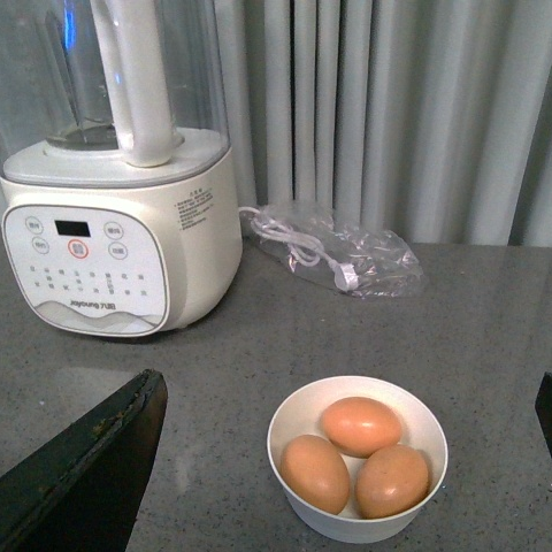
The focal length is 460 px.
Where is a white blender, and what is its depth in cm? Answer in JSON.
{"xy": [105, 94], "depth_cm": 40.4}
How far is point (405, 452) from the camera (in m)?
0.303
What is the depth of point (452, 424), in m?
0.375
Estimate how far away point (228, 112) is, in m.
0.572
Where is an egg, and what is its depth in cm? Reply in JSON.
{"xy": [360, 424], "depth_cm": 32.2}
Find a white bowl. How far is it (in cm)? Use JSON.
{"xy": [297, 416], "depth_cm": 33.5}
